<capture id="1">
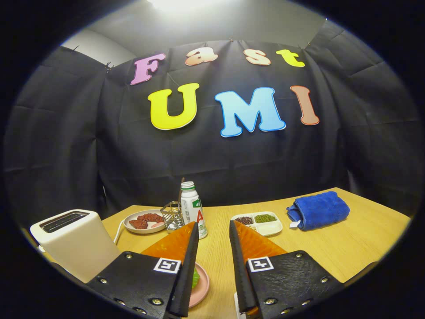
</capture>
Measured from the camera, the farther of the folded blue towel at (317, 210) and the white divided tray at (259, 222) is the white divided tray.
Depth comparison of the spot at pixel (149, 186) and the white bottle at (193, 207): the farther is the spot at pixel (149, 186).
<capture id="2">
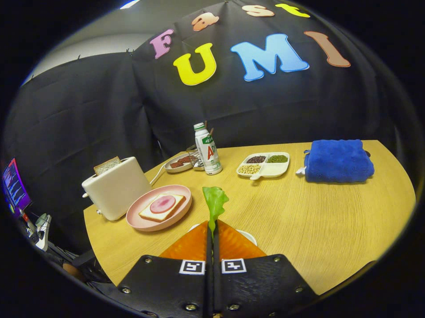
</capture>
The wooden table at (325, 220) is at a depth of 16.8 cm.
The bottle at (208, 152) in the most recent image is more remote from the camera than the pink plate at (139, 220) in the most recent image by 16.6 cm.
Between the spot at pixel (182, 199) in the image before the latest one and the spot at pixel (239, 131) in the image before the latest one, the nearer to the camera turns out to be the spot at pixel (182, 199) in the image before the latest one.
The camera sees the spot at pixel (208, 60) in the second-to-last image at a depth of 73.3 cm.
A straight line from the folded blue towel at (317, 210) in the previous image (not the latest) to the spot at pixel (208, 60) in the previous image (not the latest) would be 106.5 cm long.
